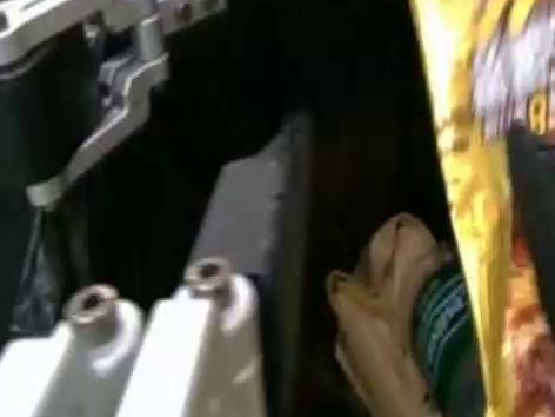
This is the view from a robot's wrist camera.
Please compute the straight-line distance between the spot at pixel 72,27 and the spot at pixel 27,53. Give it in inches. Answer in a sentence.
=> The spot at pixel 72,27 and the spot at pixel 27,53 are 0.6 in apart.
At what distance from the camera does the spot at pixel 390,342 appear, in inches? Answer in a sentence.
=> In this image, the depth of the spot at pixel 390,342 is roughly 14.4 in.
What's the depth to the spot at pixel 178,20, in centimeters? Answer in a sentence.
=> The spot at pixel 178,20 sits 22.0 cm from the camera.
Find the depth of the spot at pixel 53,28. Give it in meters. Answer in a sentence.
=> From the viewpoint of this photo, the spot at pixel 53,28 is 0.171 m away.
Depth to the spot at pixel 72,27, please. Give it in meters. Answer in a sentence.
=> In this image, the depth of the spot at pixel 72,27 is roughly 0.178 m.
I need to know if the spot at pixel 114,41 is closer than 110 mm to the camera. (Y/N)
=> N.
